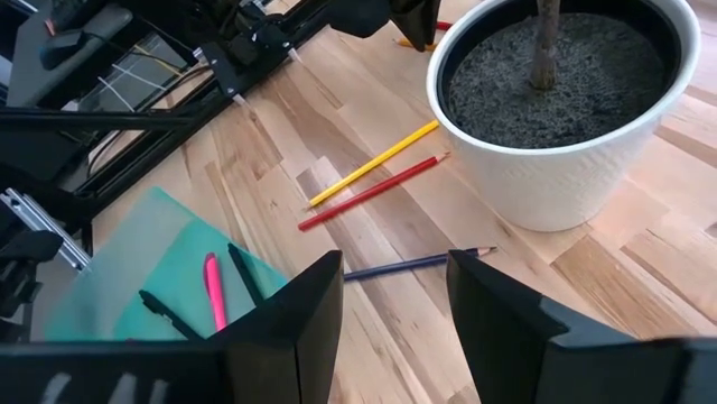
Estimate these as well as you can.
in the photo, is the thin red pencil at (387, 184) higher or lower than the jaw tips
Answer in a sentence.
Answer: In the photo, the thin red pencil at (387, 184) appears higher than the jaw tips.
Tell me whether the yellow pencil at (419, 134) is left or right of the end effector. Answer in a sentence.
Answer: The yellow pencil at (419, 134) lies to the gripper's right.
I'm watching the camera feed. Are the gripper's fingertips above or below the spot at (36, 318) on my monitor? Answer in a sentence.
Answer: In the picture, the gripper's fingertips are above the spot at (36, 318).
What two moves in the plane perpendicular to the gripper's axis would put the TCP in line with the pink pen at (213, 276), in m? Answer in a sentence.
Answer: To line the gripper up with the pink pen at (213, 276) in its own frame, it should move 0.176 m left and 0.158 m down.
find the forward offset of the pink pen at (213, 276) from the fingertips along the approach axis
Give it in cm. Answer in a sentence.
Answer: The forward distance from the fingertips along the gripper's pointing direction to the pink pen at (213, 276) is 24.4 cm.
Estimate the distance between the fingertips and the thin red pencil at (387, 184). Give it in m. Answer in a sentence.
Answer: The gap between the jaw tips and the thin red pencil at (387, 184) is about 0.264 m.
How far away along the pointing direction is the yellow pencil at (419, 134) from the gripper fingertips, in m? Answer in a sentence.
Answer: Projected onto the approach axis, the distance from the fingertips to the yellow pencil at (419, 134) comes to 0.288 m.
